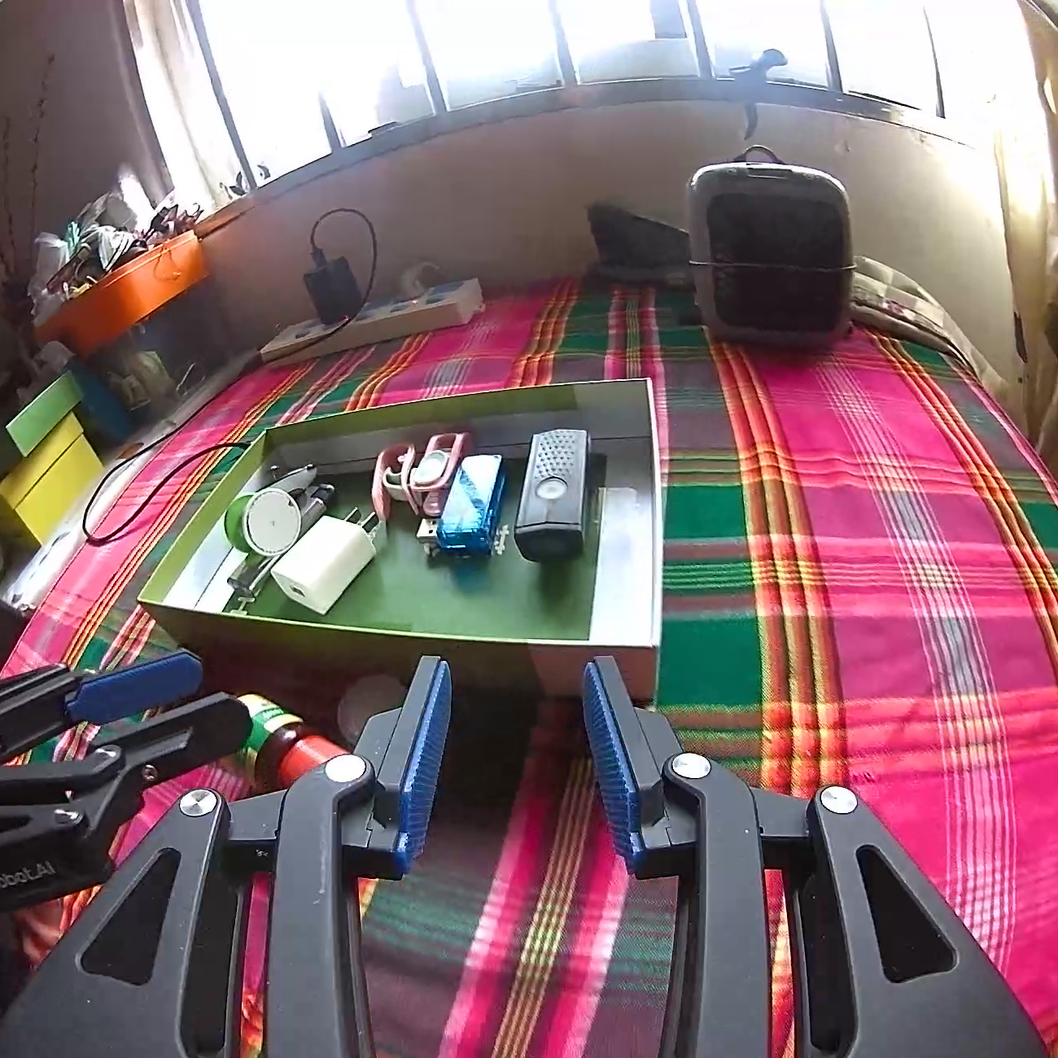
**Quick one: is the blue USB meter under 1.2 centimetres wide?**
No

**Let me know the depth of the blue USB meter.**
Around 21.5 centimetres

